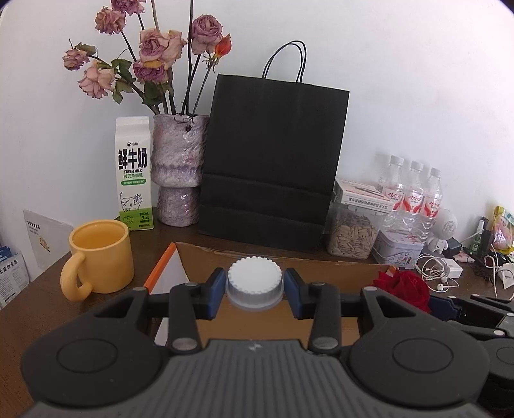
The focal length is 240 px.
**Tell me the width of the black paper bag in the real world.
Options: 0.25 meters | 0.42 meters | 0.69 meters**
0.25 meters

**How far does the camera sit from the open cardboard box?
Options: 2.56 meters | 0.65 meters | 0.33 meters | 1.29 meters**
0.33 meters

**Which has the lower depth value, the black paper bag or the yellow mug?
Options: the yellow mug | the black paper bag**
the yellow mug

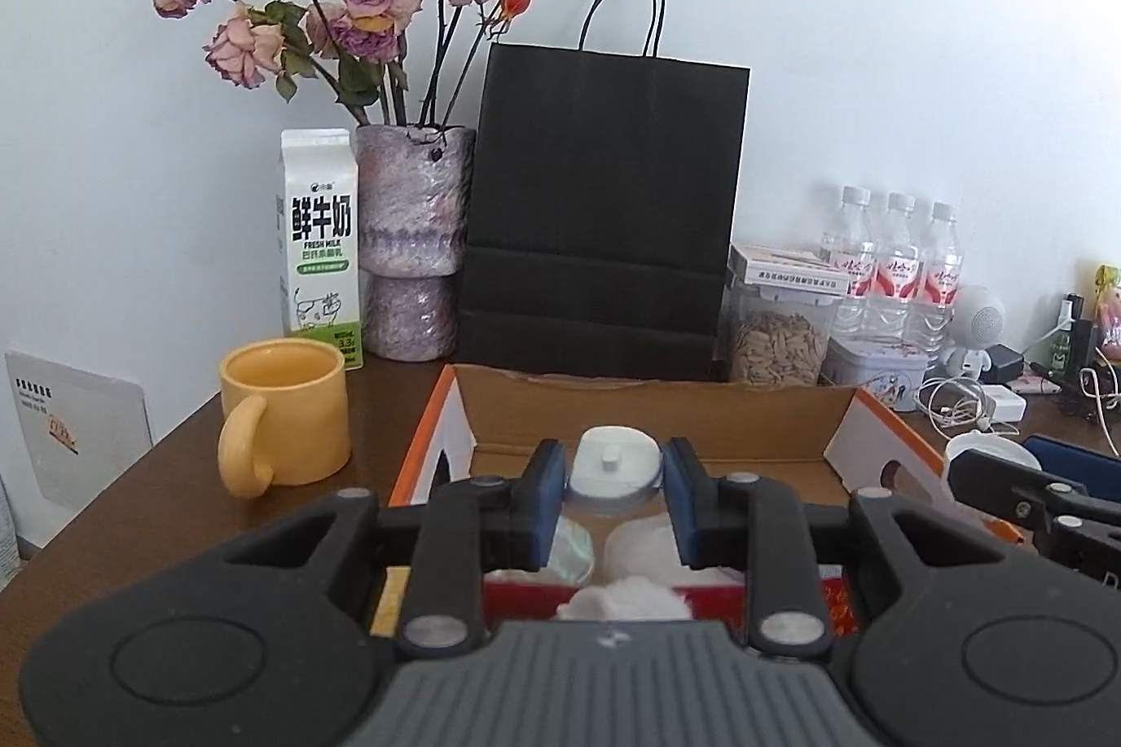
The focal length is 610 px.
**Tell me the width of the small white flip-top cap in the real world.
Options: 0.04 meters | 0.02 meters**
0.02 meters

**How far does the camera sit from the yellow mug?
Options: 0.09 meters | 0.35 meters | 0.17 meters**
0.35 meters

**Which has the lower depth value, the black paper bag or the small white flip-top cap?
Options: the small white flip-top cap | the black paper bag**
the small white flip-top cap

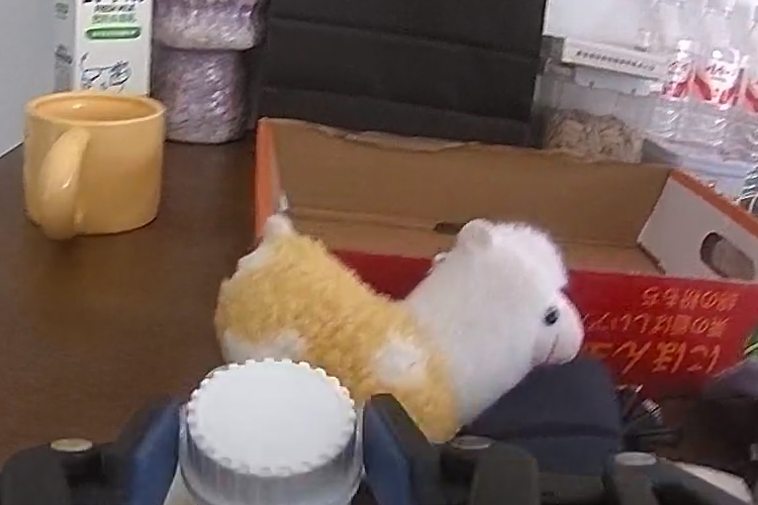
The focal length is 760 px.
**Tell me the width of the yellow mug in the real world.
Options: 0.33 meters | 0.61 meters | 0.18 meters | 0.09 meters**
0.09 meters

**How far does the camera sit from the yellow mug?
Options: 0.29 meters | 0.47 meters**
0.47 meters

